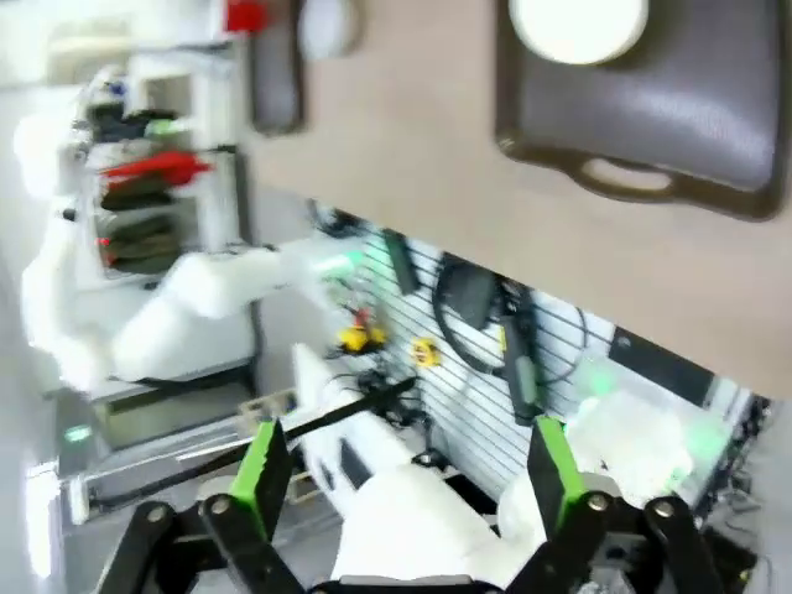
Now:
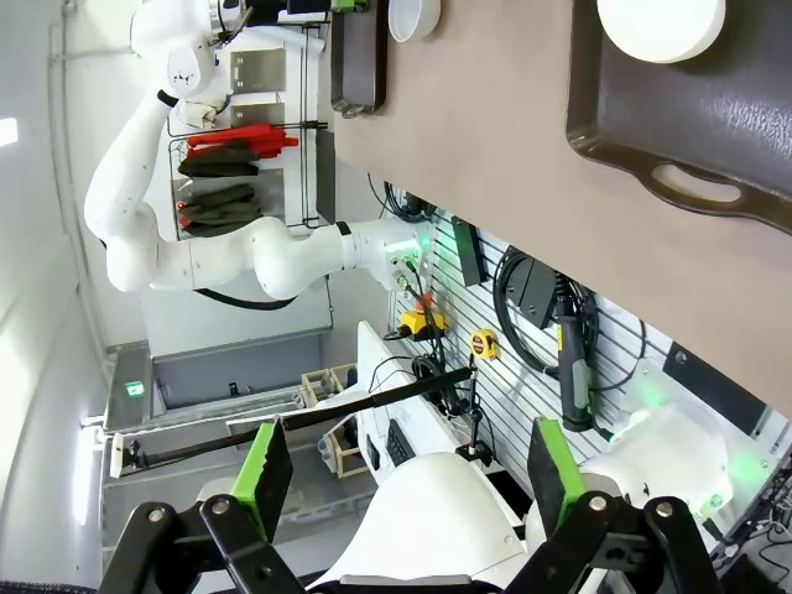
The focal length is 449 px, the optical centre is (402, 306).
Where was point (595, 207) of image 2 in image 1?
[527, 207]
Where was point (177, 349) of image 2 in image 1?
[112, 390]
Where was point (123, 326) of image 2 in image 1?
[54, 370]
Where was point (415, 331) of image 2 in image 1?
[357, 347]
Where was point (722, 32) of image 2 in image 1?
[644, 32]
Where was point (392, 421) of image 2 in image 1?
[343, 439]
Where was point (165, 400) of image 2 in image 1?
[108, 443]
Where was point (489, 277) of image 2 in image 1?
[423, 286]
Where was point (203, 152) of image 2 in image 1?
[123, 185]
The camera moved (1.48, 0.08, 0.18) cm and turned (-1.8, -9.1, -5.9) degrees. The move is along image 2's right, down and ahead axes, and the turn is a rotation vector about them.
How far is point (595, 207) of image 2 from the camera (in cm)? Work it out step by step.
Match in image 1: (527, 207)
Lens distortion: too large to triangulate
Depth ≈ 41.2 cm
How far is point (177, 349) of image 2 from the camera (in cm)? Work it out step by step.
Match in image 1: (112, 390)
Lens distortion: too large to triangulate
Depth ≈ 447.6 cm
